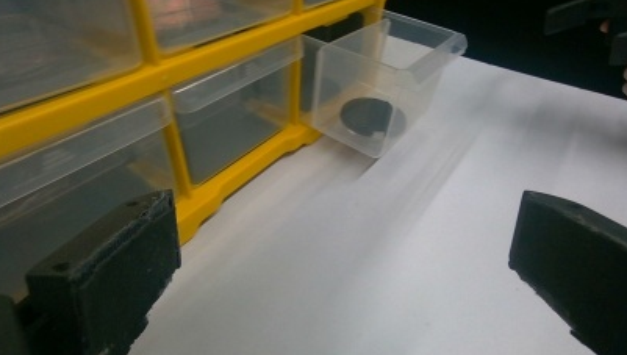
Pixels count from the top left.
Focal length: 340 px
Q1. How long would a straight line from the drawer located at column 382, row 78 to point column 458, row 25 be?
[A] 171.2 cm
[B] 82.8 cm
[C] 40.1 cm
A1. [C] 40.1 cm

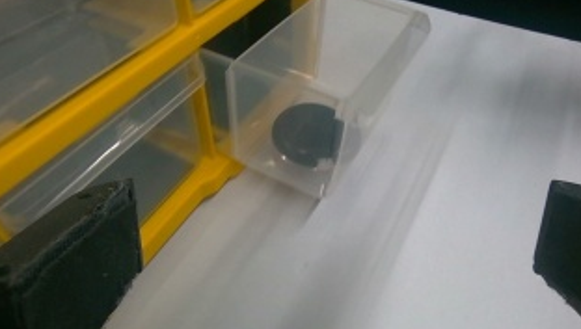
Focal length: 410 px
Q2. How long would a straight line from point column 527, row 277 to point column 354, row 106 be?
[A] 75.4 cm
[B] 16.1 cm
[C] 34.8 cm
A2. [B] 16.1 cm

